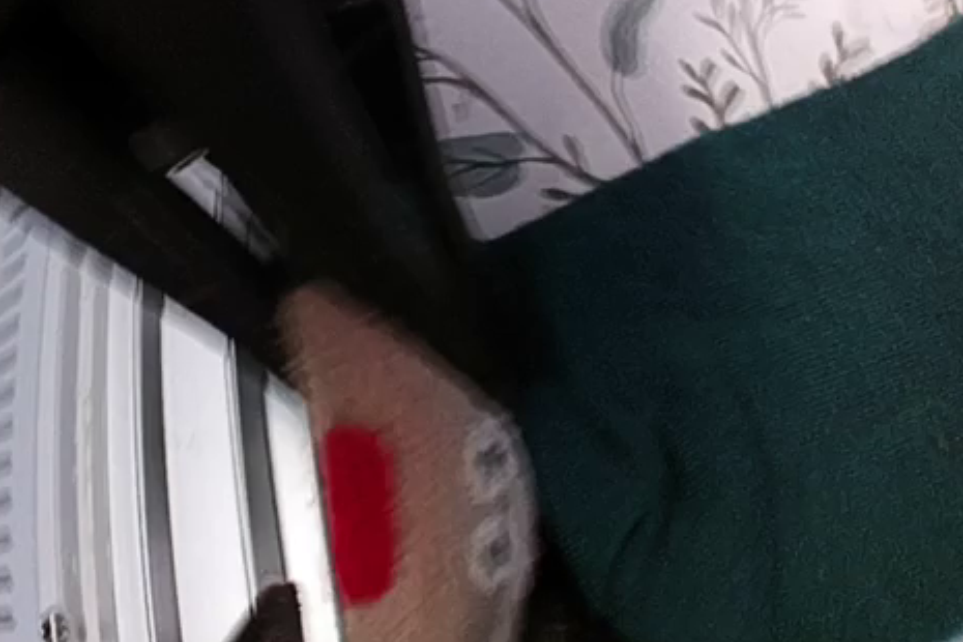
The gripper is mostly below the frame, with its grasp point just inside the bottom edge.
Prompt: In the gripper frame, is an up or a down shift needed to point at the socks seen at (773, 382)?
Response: up

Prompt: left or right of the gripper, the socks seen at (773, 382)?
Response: right

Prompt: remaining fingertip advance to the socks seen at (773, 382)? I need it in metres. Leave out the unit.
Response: 0.009

